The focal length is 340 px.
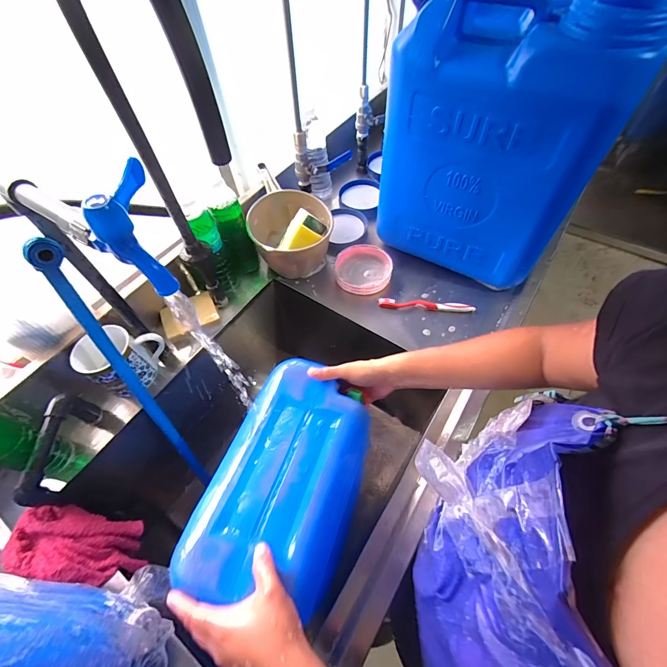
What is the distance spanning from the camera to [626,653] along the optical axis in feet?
0.559

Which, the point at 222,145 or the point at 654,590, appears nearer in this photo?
the point at 654,590

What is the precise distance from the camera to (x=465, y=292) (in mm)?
695

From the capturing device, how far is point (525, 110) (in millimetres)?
420

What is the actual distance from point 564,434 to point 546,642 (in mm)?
126

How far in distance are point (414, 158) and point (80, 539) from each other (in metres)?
0.747

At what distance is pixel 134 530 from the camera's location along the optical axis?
505 millimetres

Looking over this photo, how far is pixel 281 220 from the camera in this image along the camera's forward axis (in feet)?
2.481

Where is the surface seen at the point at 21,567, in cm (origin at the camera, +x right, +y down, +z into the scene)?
(-41.0, 30.8, 44.7)

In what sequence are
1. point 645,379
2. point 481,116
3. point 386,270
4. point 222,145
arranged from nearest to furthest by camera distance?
point 645,379
point 222,145
point 481,116
point 386,270

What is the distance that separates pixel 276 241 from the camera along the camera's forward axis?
754mm

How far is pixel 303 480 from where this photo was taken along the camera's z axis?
414 millimetres

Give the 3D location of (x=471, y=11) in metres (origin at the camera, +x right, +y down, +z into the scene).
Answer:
(0.184, -0.432, 0.445)

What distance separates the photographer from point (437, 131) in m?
0.499

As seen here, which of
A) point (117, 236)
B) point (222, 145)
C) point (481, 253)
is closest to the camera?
point (117, 236)

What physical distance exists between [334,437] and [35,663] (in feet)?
1.033

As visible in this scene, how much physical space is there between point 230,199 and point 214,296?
18.5cm

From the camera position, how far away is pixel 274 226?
769 mm

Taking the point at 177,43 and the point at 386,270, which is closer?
the point at 177,43

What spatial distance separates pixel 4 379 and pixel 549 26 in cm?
96.6

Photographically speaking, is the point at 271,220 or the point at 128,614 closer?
the point at 128,614

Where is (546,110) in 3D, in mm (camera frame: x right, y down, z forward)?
(262, -275, 411)

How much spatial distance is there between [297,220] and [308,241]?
4.4 cm
